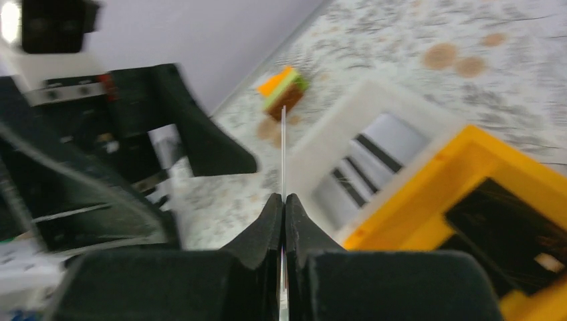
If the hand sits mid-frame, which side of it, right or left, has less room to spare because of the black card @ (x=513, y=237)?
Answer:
right
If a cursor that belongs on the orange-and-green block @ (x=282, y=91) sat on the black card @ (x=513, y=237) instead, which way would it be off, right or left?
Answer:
right
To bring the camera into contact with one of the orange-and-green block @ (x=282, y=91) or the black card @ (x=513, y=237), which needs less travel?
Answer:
the black card
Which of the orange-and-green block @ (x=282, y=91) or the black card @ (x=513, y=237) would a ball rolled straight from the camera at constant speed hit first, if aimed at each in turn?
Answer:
the black card
